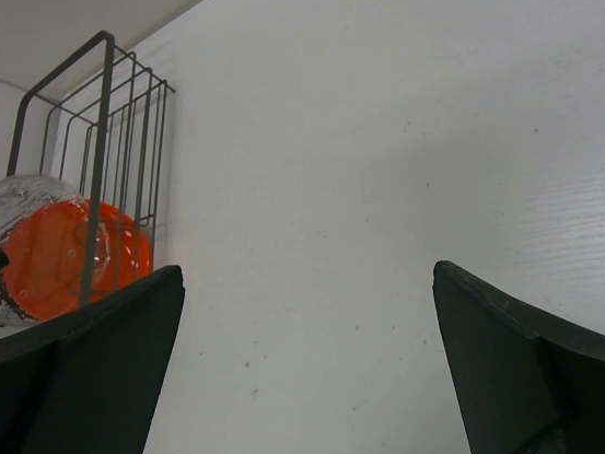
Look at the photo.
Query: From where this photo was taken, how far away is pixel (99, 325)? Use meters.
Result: It's 0.096 m away.
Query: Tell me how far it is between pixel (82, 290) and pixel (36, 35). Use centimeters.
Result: 50.3 cm or so.
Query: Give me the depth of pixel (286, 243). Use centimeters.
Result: About 42.3 cm from the camera.
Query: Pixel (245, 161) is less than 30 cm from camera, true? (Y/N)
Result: N.
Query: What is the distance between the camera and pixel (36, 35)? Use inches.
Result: Its depth is about 27.4 in.
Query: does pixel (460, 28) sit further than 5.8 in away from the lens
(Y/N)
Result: Y.
